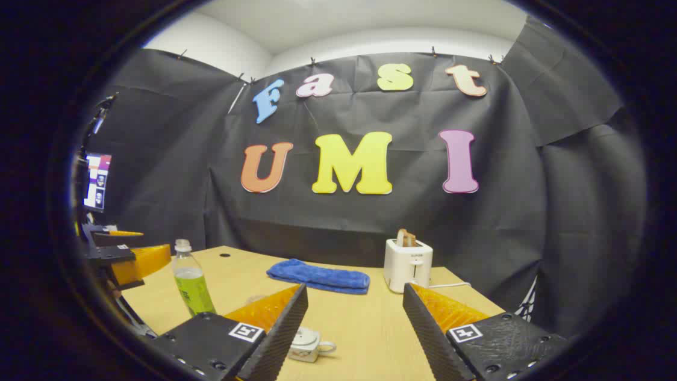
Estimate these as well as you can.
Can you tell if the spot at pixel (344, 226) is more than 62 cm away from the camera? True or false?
true

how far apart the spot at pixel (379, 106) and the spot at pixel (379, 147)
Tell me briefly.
Estimated: 28 cm.

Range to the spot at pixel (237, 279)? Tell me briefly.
Its depth is about 53 cm.

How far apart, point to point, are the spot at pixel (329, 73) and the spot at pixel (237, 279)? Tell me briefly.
approx 138 cm

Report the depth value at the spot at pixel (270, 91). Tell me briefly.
The spot at pixel (270, 91) sits about 121 cm away.

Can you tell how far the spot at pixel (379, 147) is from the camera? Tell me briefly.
About 84 cm.

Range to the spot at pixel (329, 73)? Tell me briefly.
Depth: 108 cm.

